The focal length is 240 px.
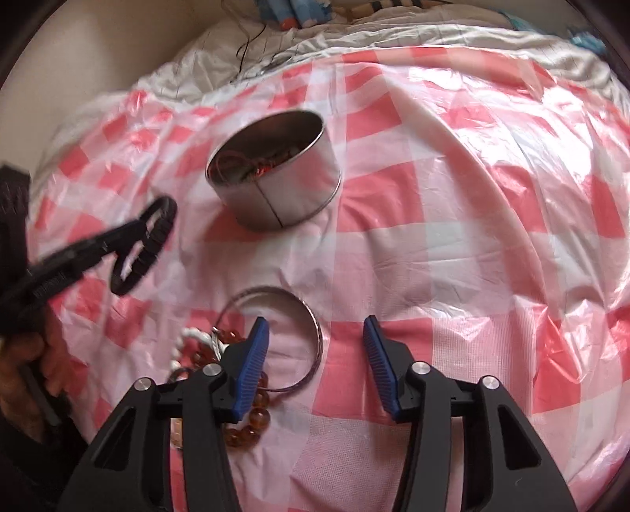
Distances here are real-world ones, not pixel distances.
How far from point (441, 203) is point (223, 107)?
16.79 inches

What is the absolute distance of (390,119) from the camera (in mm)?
187

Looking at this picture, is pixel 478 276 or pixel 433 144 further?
pixel 433 144

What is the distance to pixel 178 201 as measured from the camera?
9.70 inches

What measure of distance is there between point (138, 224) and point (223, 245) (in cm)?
7.5

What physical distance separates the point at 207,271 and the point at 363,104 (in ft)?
0.762

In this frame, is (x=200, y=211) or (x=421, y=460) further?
(x=200, y=211)

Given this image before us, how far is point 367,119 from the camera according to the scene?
208 mm

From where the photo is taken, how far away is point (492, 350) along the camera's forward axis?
8.3 cm

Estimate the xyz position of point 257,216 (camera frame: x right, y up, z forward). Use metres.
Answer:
(-0.041, 0.034, 0.166)

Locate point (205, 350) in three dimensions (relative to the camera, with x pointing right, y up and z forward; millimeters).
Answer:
(-73, -56, 140)

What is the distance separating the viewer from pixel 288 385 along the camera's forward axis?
11.6cm

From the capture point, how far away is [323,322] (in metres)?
0.127

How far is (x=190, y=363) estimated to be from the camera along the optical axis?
14.2 cm

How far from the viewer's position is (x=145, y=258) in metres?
0.115

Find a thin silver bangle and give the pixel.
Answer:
[313,331]

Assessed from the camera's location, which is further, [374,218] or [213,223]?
[213,223]

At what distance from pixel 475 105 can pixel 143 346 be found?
1.297 feet

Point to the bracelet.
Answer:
(148, 246)
